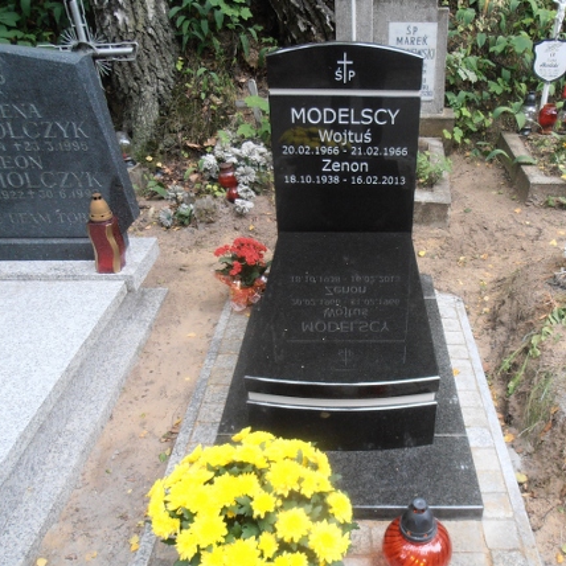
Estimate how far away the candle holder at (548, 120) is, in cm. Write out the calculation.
Edge pixels: (549, 103), (546, 134)
True span ≈ 25.3 cm
Apparent span = √((549 − 546)² + (134 − 103)²) = 31 px
Focal length ≈ 590 px
Depth = focal length × true span ÷ apparent span = 590 × 25.3 ÷ 31 = 481.5 cm
